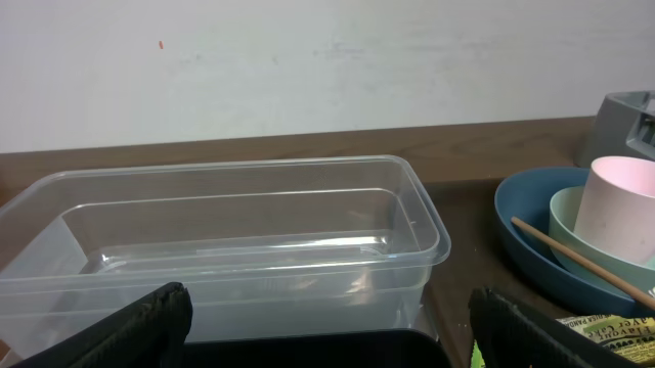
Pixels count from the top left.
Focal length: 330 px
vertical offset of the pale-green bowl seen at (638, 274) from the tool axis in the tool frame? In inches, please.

down: 4.0 inches

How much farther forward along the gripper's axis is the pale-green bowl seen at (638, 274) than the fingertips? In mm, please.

approximately 127 millimeters

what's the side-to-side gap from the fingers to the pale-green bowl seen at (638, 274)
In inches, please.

right: 9.4 inches

